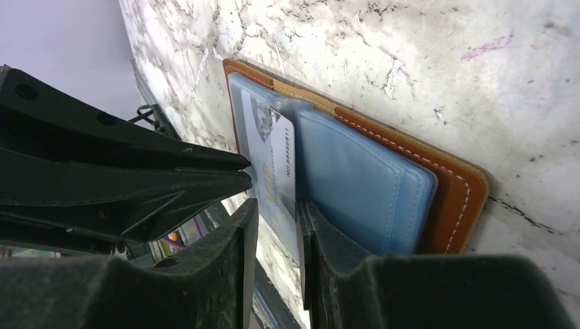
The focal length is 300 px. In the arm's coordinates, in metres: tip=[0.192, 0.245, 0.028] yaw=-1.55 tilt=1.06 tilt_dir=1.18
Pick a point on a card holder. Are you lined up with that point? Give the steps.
Card holder: at (459, 198)
Going straight down, the gripper lands at: (287, 199)
Error right in the picture ≈ 0.076 m
Error up in the picture ≈ 0.043 m
Picture right, in the arm's axes = (cos(yaw), sin(yaw)) = (cos(-1.55), sin(-1.55)) = (0.021, -1.000)
Picture up, in the arm's axes = (-sin(yaw), cos(yaw)) = (1.000, 0.021)
Move = error right × picture right + error up × picture up = 0.076 × (0.021, -1.000) + 0.043 × (1.000, 0.021) = (0.045, -0.075) m
New position = tip + move = (0.192, 0.245) + (0.045, -0.075) = (0.237, 0.170) m
Distance to move = √(0.045² + (-0.075)²) = 0.087 m
Lined up (within 0.02 m)? 0.087 ≥ 0.02, so no
